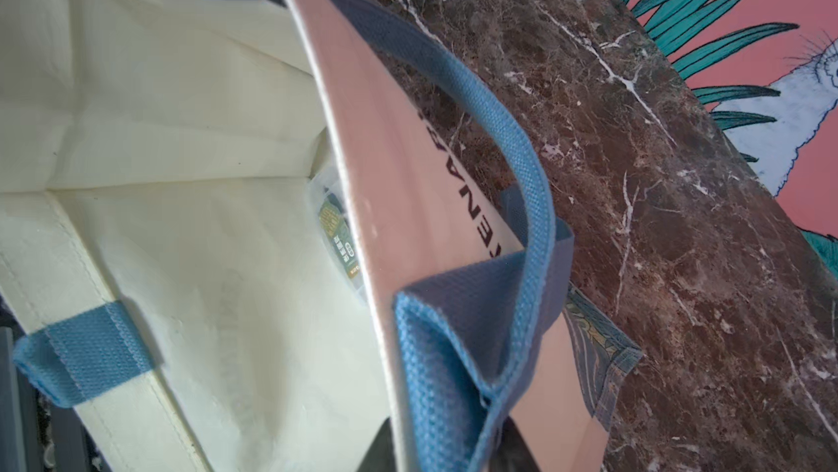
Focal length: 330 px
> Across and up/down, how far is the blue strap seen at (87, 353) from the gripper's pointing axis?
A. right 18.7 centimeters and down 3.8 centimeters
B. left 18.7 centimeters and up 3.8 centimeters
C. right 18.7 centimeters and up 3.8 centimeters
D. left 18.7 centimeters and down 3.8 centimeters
D. left 18.7 centimeters and down 3.8 centimeters
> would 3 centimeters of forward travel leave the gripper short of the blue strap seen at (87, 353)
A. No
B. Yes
B. Yes
